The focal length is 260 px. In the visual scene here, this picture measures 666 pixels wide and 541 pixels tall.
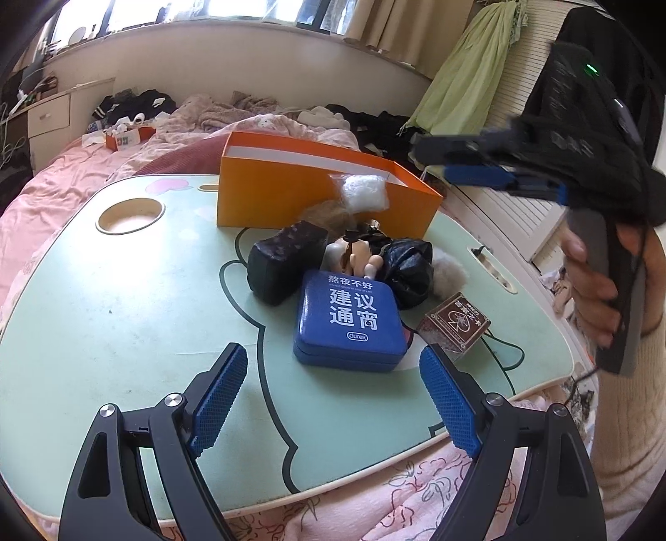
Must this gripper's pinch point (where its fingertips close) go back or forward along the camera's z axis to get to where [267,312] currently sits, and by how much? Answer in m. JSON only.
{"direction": "forward", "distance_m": 0.025}

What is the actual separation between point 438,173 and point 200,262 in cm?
99.1

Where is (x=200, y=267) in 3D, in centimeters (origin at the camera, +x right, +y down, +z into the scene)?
(-9.5, -0.8, 16.8)

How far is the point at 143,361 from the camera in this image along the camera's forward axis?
102mm

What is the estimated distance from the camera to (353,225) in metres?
0.216

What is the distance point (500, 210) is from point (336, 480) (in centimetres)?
104.2

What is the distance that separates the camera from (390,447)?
0.108 m

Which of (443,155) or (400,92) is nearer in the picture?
(443,155)

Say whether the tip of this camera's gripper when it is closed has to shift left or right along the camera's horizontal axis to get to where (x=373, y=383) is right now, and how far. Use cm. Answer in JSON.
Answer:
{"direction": "right", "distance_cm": 2.4}

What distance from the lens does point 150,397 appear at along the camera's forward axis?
0.090 metres

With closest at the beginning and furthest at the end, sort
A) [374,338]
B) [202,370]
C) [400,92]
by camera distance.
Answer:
[202,370], [374,338], [400,92]

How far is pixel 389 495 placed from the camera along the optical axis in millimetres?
85

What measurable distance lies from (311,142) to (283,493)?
13.46 inches

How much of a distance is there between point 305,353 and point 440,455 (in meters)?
0.095

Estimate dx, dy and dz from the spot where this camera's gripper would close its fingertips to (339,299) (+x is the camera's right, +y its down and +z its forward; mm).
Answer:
(5, -23, 21)

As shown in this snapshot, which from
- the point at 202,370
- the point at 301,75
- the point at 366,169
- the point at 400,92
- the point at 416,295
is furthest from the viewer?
the point at 400,92

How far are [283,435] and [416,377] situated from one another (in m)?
0.089

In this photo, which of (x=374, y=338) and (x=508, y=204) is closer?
(x=374, y=338)

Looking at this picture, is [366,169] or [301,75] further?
[301,75]

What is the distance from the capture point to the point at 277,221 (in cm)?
22.6

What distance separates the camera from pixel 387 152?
1.153 meters

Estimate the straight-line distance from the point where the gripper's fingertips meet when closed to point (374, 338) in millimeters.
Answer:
24

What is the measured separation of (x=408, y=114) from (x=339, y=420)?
1.562 metres

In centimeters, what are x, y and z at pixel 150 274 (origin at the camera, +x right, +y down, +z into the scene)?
(-12.7, -0.3, 14.7)

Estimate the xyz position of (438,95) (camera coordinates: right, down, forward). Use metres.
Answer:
(0.454, -0.782, 0.816)

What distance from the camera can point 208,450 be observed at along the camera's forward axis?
8.3cm

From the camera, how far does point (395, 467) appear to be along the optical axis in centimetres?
10.1
